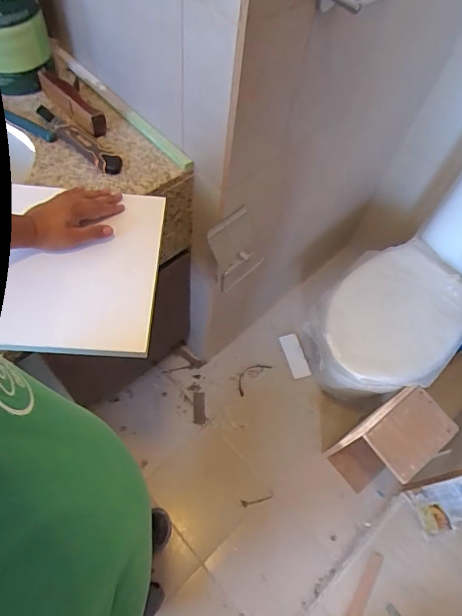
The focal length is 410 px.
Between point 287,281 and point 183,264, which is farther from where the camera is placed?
point 287,281

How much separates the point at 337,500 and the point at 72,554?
1.270 m

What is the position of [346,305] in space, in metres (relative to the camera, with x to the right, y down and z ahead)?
(0.339, -0.008, 1.211)

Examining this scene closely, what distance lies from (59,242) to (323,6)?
0.550m

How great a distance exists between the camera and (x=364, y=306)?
4.028ft

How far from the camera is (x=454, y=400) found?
5.079ft

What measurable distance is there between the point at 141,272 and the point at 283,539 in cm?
103.5

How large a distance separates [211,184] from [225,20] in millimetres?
303

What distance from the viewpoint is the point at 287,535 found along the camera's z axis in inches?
50.82

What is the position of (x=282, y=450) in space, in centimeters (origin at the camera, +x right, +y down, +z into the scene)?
(17.6, 48.9, 141.1)

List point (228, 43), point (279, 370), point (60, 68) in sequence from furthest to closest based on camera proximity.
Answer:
point (279, 370)
point (60, 68)
point (228, 43)

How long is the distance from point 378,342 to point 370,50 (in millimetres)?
745

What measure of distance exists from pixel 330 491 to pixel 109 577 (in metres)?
1.209

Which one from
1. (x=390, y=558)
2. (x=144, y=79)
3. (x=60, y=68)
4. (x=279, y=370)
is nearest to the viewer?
(x=144, y=79)

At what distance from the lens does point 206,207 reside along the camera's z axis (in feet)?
2.965

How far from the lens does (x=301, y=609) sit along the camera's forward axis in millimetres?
1178

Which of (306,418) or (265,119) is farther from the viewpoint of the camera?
(306,418)

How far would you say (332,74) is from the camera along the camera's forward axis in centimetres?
80.4

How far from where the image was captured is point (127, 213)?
0.722 m

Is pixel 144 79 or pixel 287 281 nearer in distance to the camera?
pixel 144 79

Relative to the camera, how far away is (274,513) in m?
1.322

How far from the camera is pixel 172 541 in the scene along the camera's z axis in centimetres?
125.6

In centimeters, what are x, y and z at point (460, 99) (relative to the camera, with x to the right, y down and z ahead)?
(68.7, -62.3, 123.2)
